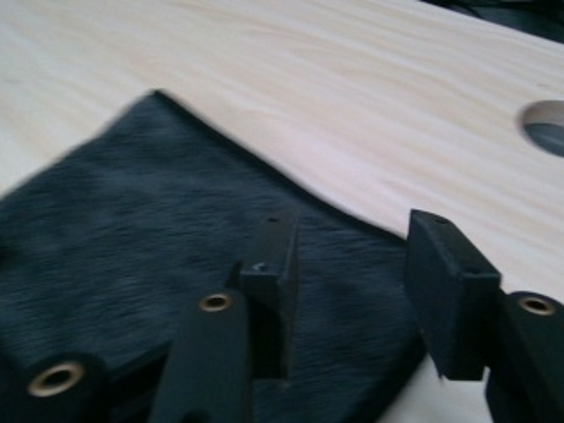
Q: What distance is pixel x=87, y=344 from the camera at in centimeters? No need to be exact. Number only.
A: 16
Q: How far does the camera sit from pixel x=203, y=282 in centimeters? No need to be exact. Number only.
A: 17
Q: quick check: pixel x=18, y=117 or pixel x=519, y=155 closer to cam?
A: pixel x=519, y=155
Q: How far is pixel x=73, y=256 from me, looking through this camera in centimeters? No need to be exact. Number only.
A: 18
Q: Length of the straight line joining pixel x=203, y=282 and pixel x=390, y=194 in centimeters? No need to be exact. Number only.
A: 10
Q: How far back from the lens is pixel x=390, y=194 in centimeters? No need to be exact. Number only.
A: 19
Q: Can you measure pixel x=11, y=207 to pixel x=18, y=117 in centimeters? No need to be exact. Number only.
A: 10
Q: How far away from the viewer does pixel x=11, y=207 sit in centimeters? No need to be exact. Number only.
A: 19
